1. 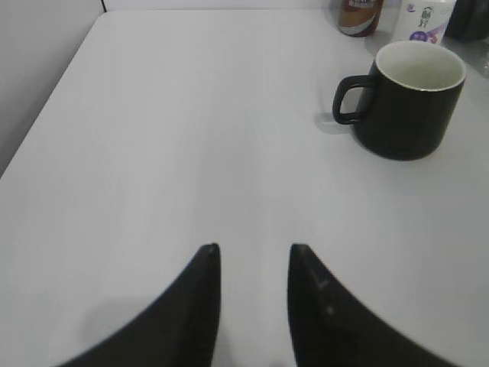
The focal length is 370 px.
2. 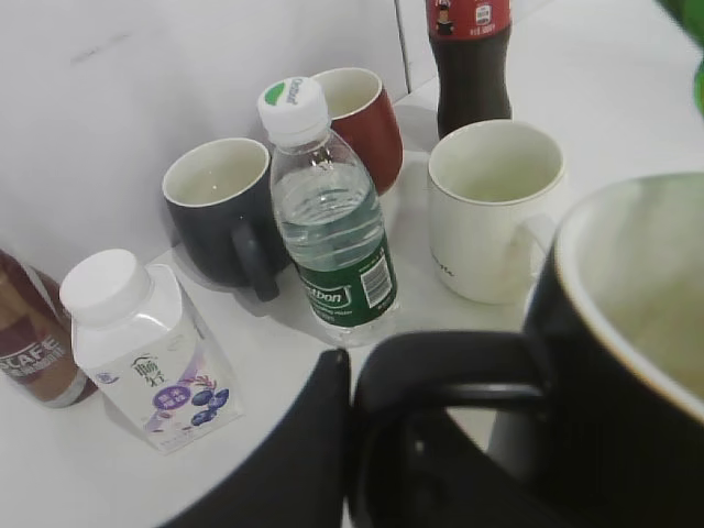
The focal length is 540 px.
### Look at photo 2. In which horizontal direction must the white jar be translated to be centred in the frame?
right

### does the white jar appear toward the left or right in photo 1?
right

